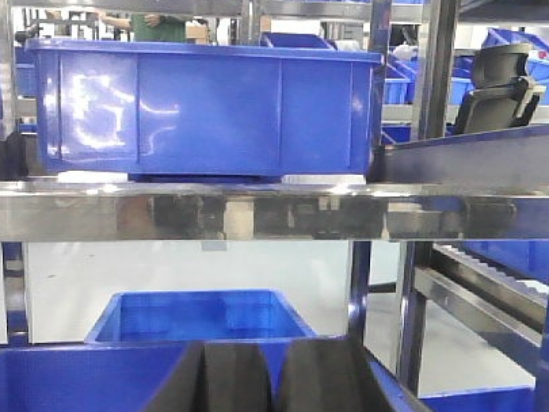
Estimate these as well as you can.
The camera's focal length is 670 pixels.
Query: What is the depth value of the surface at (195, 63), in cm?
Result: 86.0
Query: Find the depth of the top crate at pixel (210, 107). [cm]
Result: 87.0
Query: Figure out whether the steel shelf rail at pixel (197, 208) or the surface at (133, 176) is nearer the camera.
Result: steel shelf rail at pixel (197, 208)
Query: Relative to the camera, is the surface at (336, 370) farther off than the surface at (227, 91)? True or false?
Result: False.
